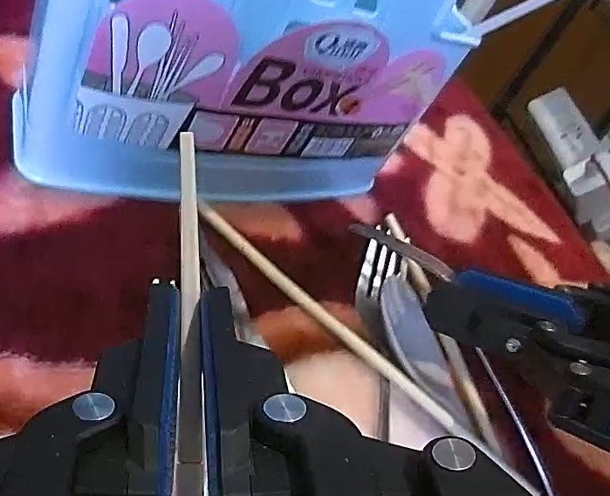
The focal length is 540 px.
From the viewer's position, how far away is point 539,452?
22.5cm

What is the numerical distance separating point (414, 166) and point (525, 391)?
0.521 ft

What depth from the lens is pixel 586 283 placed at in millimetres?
346

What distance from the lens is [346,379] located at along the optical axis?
0.200 meters

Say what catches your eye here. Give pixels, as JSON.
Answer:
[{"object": "pale chopstick", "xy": [189, 209]}]

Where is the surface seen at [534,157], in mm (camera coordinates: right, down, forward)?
(245, -85, 529)

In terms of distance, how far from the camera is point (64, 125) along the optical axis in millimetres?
178

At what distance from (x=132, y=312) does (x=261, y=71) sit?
0.096 meters

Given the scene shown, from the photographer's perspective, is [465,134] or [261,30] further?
[465,134]

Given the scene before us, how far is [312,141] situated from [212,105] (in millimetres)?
58

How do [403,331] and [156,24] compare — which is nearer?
[156,24]

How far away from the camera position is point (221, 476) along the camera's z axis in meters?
0.073

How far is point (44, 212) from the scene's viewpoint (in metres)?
0.186

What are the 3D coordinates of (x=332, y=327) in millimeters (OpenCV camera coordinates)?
(11, 31, 207)

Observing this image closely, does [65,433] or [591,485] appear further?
[591,485]

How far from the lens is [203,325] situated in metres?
0.109

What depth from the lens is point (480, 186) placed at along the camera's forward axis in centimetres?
36.9

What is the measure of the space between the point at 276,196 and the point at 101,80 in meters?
0.108
